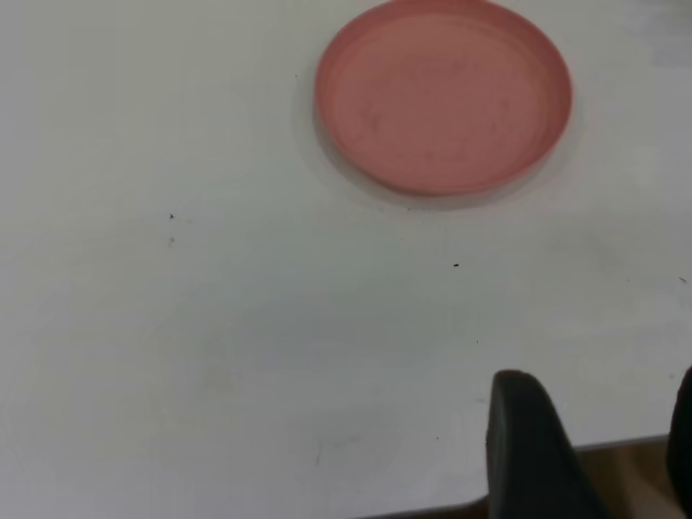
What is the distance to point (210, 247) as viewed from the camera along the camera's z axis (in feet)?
1.574

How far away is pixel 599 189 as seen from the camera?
497 millimetres

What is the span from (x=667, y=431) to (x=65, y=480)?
374mm

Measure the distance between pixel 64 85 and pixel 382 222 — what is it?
0.945 ft

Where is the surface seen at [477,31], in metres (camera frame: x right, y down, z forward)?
(0.104, -0.198, 0.560)

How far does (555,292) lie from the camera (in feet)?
1.510

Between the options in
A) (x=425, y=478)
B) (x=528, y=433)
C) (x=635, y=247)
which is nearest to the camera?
(x=528, y=433)

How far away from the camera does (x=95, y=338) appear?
0.450 m

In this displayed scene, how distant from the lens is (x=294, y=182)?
1.651 ft

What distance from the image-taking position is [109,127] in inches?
20.76

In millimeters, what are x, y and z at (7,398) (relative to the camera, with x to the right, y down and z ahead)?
(-224, 85, 433)

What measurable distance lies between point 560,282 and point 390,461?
0.562 ft

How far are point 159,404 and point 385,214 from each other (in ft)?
0.673

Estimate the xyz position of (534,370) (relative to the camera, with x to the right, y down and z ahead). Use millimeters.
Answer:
(119, 68, 436)

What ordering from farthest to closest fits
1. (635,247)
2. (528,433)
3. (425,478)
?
(635,247) > (425,478) > (528,433)

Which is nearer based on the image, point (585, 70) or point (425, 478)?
point (425, 478)

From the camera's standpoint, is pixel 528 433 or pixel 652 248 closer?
pixel 528 433

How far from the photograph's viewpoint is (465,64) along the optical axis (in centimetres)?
54.8

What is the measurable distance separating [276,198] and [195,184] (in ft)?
0.208

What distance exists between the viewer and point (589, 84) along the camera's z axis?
54.0 cm

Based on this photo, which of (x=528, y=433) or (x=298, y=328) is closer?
(x=528, y=433)

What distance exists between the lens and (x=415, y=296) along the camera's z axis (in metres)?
0.460

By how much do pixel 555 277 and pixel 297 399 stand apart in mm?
197
